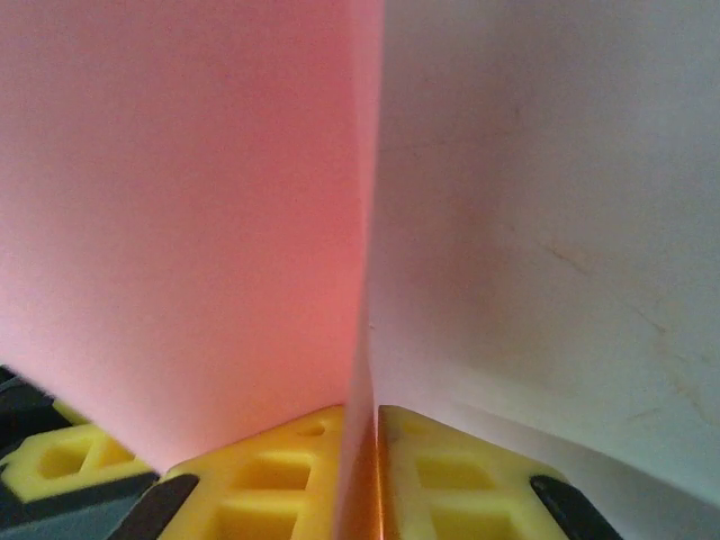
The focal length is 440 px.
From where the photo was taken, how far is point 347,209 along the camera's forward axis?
8.6 centimetres

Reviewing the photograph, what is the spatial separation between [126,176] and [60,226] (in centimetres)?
1.3

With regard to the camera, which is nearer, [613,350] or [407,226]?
[613,350]

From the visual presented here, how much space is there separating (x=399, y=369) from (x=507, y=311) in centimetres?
3.7

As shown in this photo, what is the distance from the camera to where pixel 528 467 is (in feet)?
0.218

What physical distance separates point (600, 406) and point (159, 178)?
83mm

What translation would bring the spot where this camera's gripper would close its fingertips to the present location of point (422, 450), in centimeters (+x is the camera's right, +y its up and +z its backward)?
(0.9, 0.4, 2.2)

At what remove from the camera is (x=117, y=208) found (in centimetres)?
7.2

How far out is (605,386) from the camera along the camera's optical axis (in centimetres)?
7.1

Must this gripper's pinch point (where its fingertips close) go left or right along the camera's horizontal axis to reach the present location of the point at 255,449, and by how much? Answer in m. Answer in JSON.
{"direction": "left", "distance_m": 0.018}

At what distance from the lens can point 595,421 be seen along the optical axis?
0.247 feet

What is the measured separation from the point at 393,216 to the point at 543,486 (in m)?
0.054

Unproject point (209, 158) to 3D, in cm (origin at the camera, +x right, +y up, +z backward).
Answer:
(-2.5, 1.9, -7.6)

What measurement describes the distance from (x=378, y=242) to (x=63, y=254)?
5.8cm

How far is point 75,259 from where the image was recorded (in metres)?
0.071

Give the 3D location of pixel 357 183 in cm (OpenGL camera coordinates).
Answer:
(0.0, 1.7, -8.6)

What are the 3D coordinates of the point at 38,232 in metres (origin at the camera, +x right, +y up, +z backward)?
(-0.049, 0.006, -0.068)

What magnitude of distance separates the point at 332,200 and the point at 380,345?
0.042m

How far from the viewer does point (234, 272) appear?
82 millimetres

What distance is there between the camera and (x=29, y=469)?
9.3 cm

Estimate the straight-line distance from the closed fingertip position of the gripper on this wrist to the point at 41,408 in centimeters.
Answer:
8.7

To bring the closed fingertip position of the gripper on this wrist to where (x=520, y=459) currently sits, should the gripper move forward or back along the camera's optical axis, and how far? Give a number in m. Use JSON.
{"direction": "back", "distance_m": 0.025}

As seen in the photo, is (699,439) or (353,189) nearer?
(699,439)

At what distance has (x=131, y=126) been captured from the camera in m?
0.071
